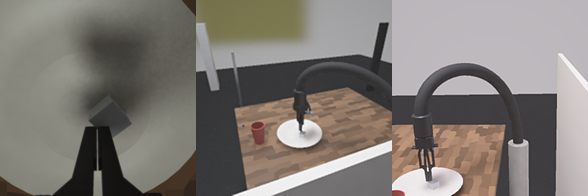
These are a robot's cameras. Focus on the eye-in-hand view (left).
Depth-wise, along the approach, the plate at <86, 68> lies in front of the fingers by 3.1 cm.
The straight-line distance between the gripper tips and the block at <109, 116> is 1.8 cm.
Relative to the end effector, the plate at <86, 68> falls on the left.
